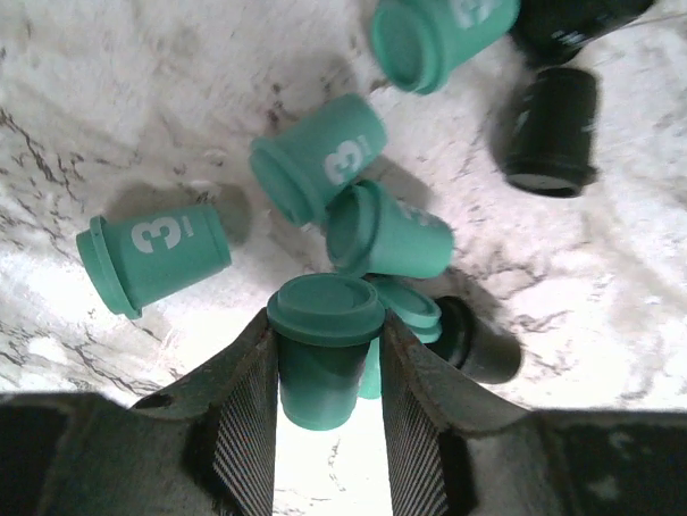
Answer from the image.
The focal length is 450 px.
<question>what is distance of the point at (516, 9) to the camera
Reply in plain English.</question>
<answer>The point at (516, 9) sits about 6.0 inches away.</answer>
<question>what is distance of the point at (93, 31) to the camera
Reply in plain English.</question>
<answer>The point at (93, 31) sits about 5.7 inches away.</answer>
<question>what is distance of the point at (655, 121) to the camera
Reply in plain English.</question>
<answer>The point at (655, 121) sits about 7.9 inches away.</answer>
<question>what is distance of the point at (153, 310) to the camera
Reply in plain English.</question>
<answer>The point at (153, 310) sits about 6.8 inches away.</answer>
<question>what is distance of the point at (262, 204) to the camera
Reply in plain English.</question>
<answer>The point at (262, 204) sits about 6.8 inches away.</answer>
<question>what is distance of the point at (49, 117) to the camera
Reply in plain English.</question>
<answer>The point at (49, 117) sits about 5.9 inches away.</answer>
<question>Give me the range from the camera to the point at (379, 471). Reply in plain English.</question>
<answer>It's 8.5 inches away.</answer>
